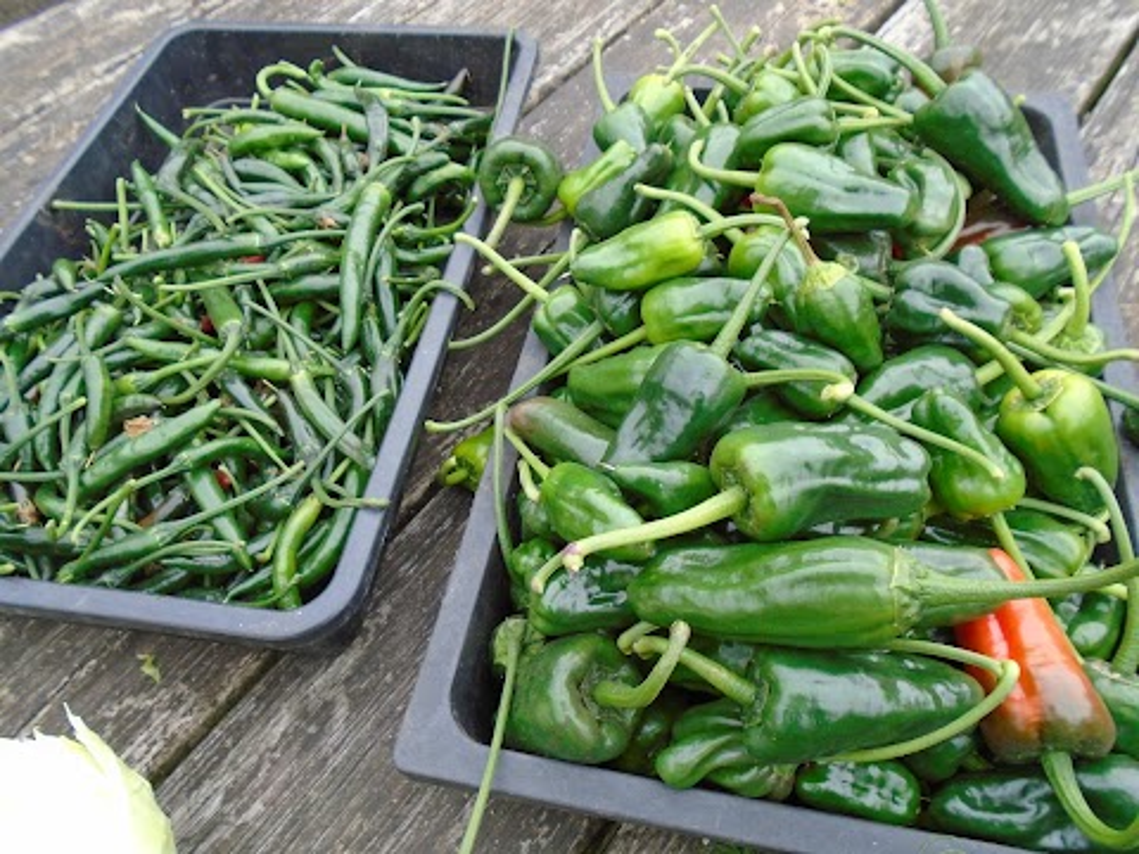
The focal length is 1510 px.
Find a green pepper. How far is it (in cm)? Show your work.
Location: (981, 136)
Endpoints: (836, 27), (1066, 219)
Apparent size = sqrt((1066 - 836)^2 + (219 - 27)^2) = 300 px
Real size: about 12.0 cm
Distance = focal length * real size / apparent size = 1510 * 12.0 / 300 = 60.4 cm
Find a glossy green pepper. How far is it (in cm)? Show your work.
Location: (848, 700)
Endpoints: (746, 712), (981, 689)
Apparent size = sqrt((981 - 746)^2 + (712 - 689)^2) = 236 px
Real size: about 7.1 cm
Distance = focal length * real size / apparent size = 1510 * 7.1 / 236 = 45.4 cm
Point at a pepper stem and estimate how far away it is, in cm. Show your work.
Location: (648, 532)
Endpoints: (535, 575), (746, 496)
Apparent size = sqrt((746 - 535)^2 + (575 - 496)^2) = 225 px
Real size: about 6.9 cm
Distance = focal length * real size / apparent size = 1510 * 6.9 / 225 = 46.3 cm
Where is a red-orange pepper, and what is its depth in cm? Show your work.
Location: (1040, 684)
Endpoints: (990, 551), (1073, 755)
Apparent size = sqrt((1073 - 990)^2 + (755 - 551)^2) = 220 px
Real size: about 6.8 cm
Distance = focal length * real size / apparent size = 1510 * 6.8 / 220 = 46.7 cm
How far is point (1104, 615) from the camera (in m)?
0.49
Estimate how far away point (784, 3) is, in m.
0.81
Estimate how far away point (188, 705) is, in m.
0.57
